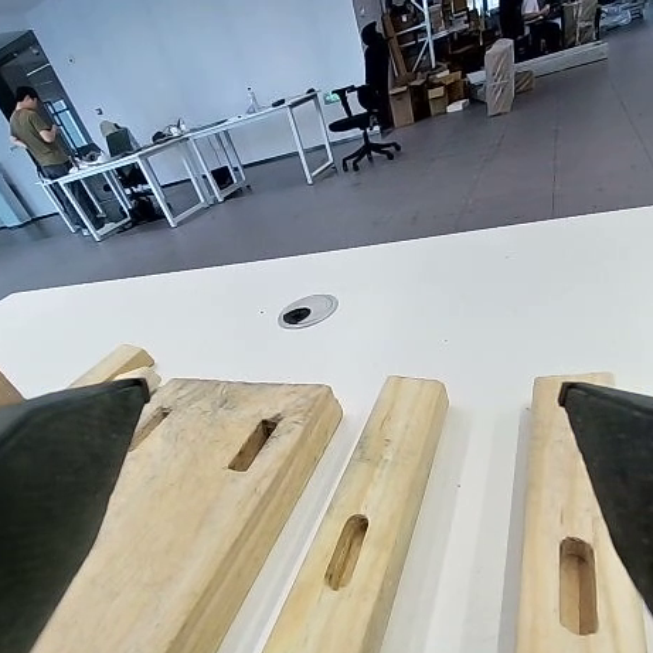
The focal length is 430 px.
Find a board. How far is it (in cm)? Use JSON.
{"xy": [332, 623], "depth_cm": 14.6}
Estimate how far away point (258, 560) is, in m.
0.191
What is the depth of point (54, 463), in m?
0.065
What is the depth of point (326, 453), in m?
0.239
